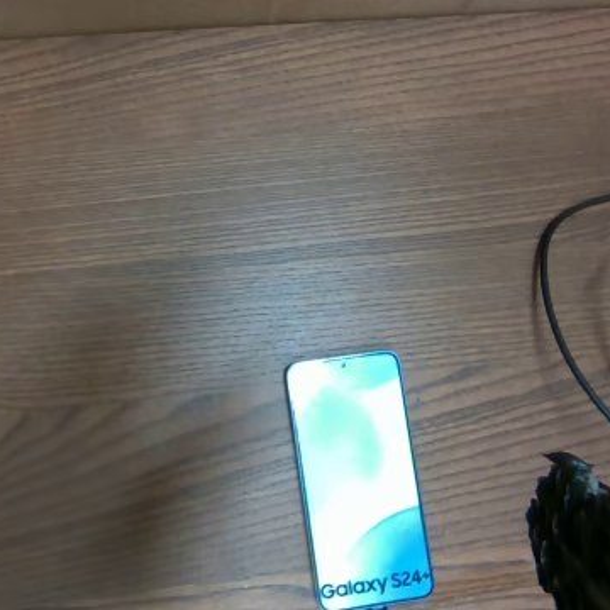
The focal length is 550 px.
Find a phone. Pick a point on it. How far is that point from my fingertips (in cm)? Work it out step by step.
Where the fingertips would meet: at (230, 501), depth ≈ 9.5 cm
Phone: at (344, 390), depth ≈ 35.7 cm
Ahead = object depth − fingertip depth = 35.7 − 9.5 = 26.2 cm
Right of the fingertips ≈ 7.2 cm
Down from the fingertips ≈ 2.1 cm
Total distance = √(ahead² + right² + down²) = √(26.2² + 7.2² + 2.1²) = 27.3 cm
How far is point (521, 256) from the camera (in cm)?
38.4
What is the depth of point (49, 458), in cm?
35.0
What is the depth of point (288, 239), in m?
0.375
